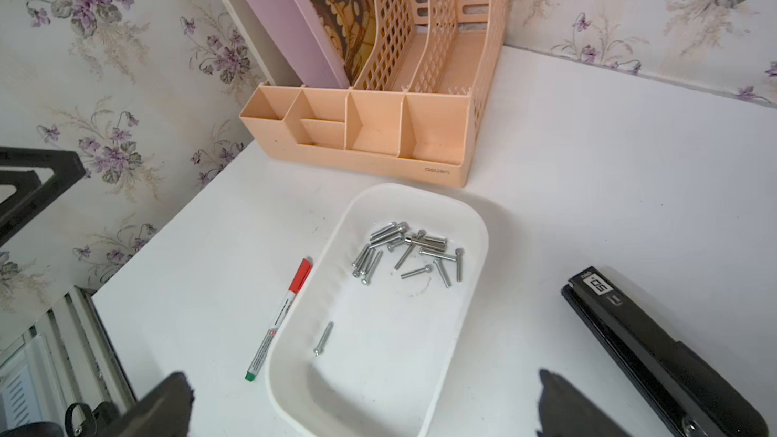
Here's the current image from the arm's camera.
What's the horizontal offset of the black stapler at pixel column 657, row 364 from the tool tip in this view?

Right: 22.8 cm.

Looking down the gripper's axis, how far ahead of the tips is the black stapler at pixel column 657, row 364?

Approximately 12.4 cm.

How far should the end effector advance along its axis to be level with the storage box at pixel column 387, row 385?

Approximately 17.5 cm.

Left of the end effector or right of it, where's the storage box at pixel column 387, row 385?

Right.

